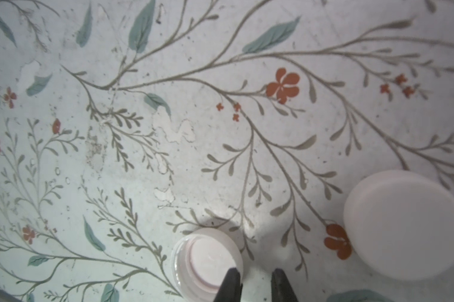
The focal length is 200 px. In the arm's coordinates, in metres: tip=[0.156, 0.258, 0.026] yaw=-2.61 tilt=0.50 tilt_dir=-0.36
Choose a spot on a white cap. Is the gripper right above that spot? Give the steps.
White cap: at (404, 216)
Spot straight below the gripper: (264, 266)
Gap right in the image ≈ 0.058 m
Gap up in the image ≈ 0.034 m
Image right, in the arm's axes = (cos(yaw), sin(yaw)) = (cos(-2.61), sin(-2.61)) = (-0.862, -0.507)
Image up, in the arm's axes = (-sin(yaw), cos(yaw)) = (0.507, -0.862)
Move = gap right × image right + gap up × image up = 0.058 × (-0.862, -0.507) + 0.034 × (0.507, -0.862) = (-0.033, -0.059) m
Target = tip + move = (0.156, 0.258) + (-0.033, -0.059) = (0.123, 0.199) m
Distance to move = √((-0.033)² + (-0.059)²) = 0.068 m
Lined up (within 0.02 m)? 0.068 ≥ 0.02, so no
